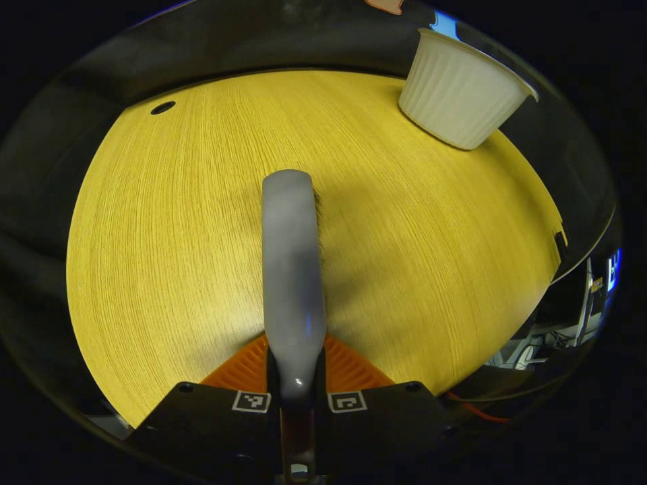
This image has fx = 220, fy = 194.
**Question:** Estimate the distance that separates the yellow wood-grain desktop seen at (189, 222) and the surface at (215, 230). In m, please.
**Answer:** 0.025 m.

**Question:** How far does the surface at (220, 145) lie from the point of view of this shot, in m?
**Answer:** 0.178 m.

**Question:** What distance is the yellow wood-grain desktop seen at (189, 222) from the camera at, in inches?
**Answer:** 5.9 in.

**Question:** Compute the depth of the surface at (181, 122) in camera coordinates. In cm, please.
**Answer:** 18.3 cm.

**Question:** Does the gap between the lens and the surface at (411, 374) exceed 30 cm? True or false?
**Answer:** False.

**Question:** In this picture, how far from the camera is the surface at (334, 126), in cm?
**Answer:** 20.8 cm.

